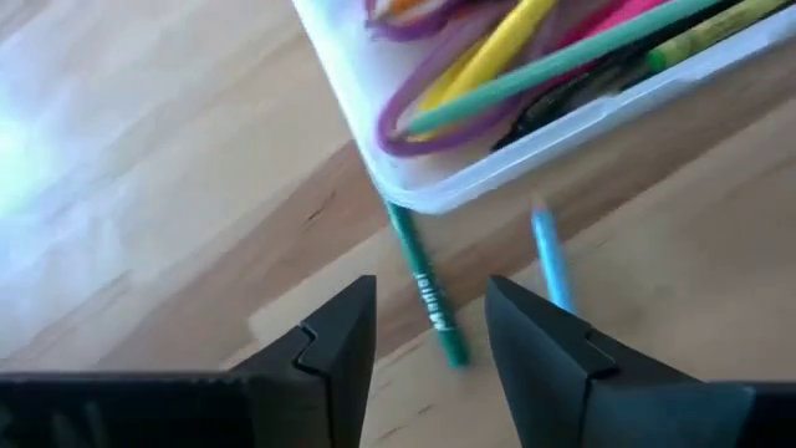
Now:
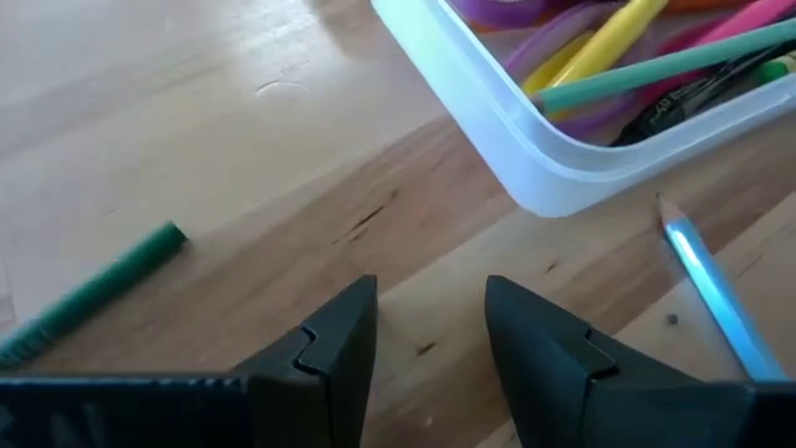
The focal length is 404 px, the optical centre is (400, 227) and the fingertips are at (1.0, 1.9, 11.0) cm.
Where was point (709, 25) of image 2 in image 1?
[605, 10]
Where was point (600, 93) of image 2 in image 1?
[477, 107]
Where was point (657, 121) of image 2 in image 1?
[537, 118]
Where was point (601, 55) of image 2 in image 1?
[485, 65]
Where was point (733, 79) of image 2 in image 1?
[624, 67]
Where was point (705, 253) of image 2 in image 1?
[554, 241]
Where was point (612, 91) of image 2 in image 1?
[491, 102]
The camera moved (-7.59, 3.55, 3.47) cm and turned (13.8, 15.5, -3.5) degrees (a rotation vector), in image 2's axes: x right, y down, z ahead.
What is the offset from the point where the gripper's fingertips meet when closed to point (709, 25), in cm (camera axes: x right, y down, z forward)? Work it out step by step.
Match in image 1: (605, 10)
Lens distortion: small
With the camera's turn undone = (605, 10) rotated by (-13.8, -15.5, 3.5) degrees = (478, 144)
Parallax in x = 478 - 709 = -231 px
Pixels from centre = 478 - 400 = 78 px
Depth = (focal length * move right - pixels from centre * move ahead) / parallax = (404 * (-7.59) - 78 * 3.47) / (-231) = (-3066.36 - 270.66) / (-231) = -3337.02 / (-231) = 14.4 cm
Right of the camera = (x - centre x) * depth / focal length = (709 - 400) * 14.4 / 404 = 11.0 cm
Down from the camera = (y - centre y) * depth / focal length = (25 - 227) * 14.4 / 404 = -7.2 cm
Offset = (right, down, depth) - fingertips = (11.0, -7.2, 14.4) - (1.0, 1.9, 11.0) = (10.0, -9.1, 3.4) cm
Between the fingers? no
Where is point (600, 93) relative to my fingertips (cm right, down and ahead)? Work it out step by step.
Match in image 1: (477, 107)
Lens distortion: small
With the camera's turn undone = (477, 107) rotated by (-13.8, -15.5, 3.5) degrees = (369, 211)
Parallax in x = 369 - 600 = -231 px
Pixels from centre = 369 - 400 = -31 px
Depth = (focal length * move right - pixels from centre * move ahead) / parallax = (404 * (-7.59) - (-31) * 3.47) / (-231) = (-3066.36 - (-107.57)) / (-231) = -2958.79 / (-231) = 12.8 cm
Right of the camera = (x - centre x) * depth / focal length = (600 - 400) * 12.8 / 404 = 6.3 cm
Down from the camera = (y - centre y) * depth / focal length = (93 - 227) * 12.8 / 404 = -4.2 cm
Offset = (right, down, depth) - fingertips = (6.3, -4.2, 12.8) - (1.0, 1.9, 11.0) = (5.3, -6.1, 1.8) cm
Between the fingers? no
